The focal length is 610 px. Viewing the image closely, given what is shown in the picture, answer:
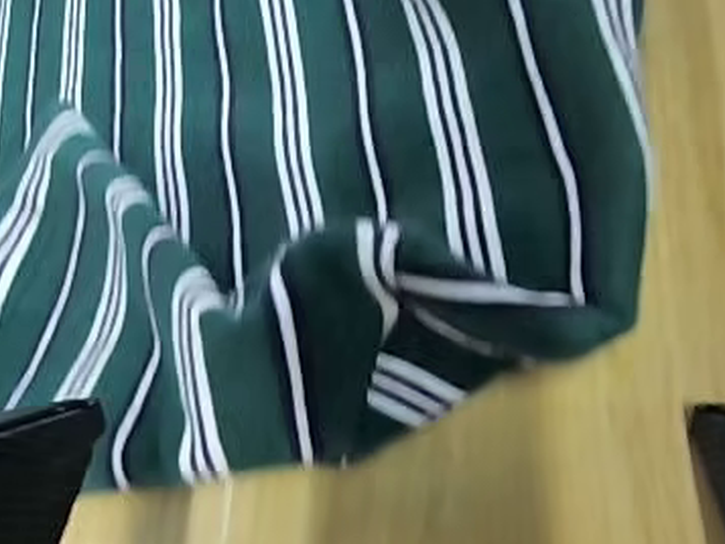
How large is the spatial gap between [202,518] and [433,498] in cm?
5.0

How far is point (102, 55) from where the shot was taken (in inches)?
7.82

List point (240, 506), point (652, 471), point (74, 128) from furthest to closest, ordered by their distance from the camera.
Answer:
point (74, 128), point (240, 506), point (652, 471)

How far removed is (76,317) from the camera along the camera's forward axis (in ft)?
0.464

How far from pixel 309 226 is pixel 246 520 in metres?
0.062

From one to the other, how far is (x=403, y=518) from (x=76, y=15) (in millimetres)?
194

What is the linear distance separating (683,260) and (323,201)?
0.070 metres

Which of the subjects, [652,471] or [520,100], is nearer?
[652,471]

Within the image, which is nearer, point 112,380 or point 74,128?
point 112,380

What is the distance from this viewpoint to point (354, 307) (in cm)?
11.0

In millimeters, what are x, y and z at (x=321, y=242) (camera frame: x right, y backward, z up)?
(-7, -110, 5)

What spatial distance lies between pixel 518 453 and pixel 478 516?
13 mm

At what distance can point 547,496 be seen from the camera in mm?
99

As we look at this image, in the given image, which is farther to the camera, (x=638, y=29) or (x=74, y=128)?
(x=74, y=128)

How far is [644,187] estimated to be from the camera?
0.364ft

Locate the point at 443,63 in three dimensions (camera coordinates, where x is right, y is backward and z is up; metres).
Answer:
(0.017, -0.132, 0.042)

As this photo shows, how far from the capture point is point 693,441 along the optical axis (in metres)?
0.094

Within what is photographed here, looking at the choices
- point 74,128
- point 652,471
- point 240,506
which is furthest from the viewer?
point 74,128

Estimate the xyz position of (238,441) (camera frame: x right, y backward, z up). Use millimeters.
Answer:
(-25, -119, -34)

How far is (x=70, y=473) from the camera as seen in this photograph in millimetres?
87

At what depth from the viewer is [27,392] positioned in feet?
0.451

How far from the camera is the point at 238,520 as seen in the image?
0.392ft
